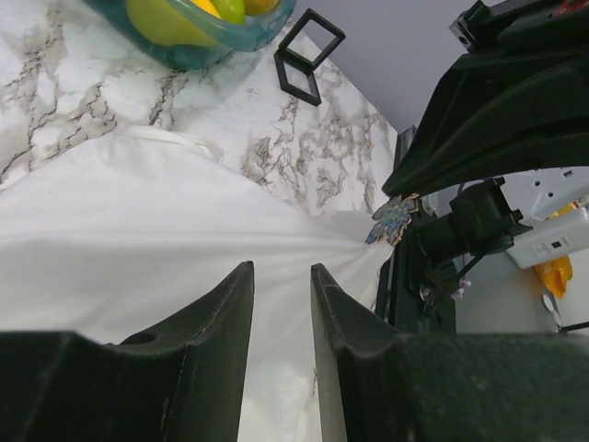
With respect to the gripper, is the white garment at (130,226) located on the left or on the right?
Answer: I'd say left.
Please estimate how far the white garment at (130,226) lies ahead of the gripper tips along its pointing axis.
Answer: 8.6 cm or so.
